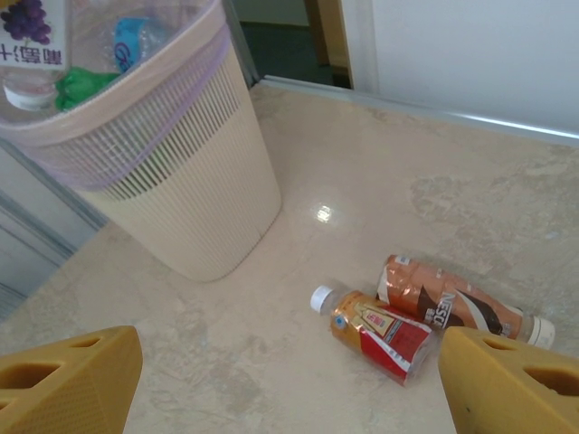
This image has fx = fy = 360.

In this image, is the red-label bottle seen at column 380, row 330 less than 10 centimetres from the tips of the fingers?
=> no
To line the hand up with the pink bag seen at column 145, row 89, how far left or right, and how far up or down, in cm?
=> 12.1 centimetres to the left; 3.3 centimetres up
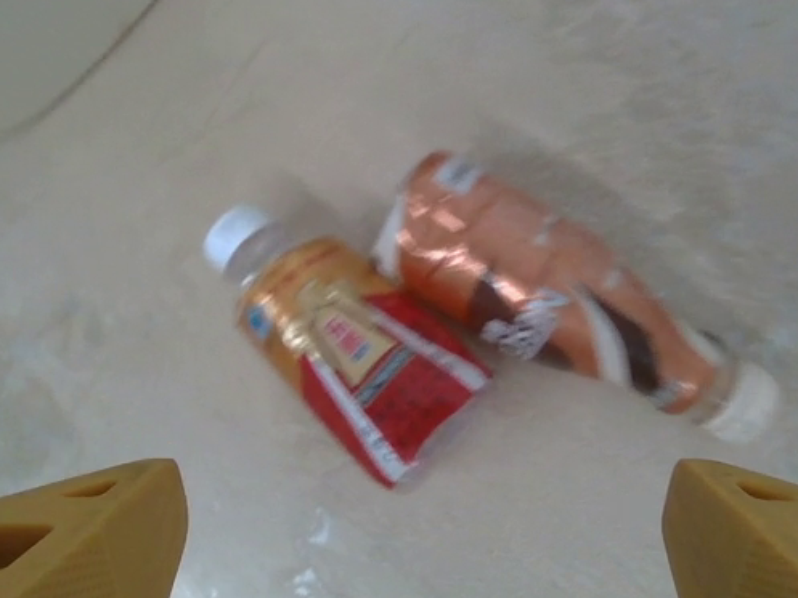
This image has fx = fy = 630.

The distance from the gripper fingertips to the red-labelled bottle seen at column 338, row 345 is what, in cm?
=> 13.9 centimetres
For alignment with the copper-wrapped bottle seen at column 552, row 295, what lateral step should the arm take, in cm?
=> 4.6 centimetres to the right
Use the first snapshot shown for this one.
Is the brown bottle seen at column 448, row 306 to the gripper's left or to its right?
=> right
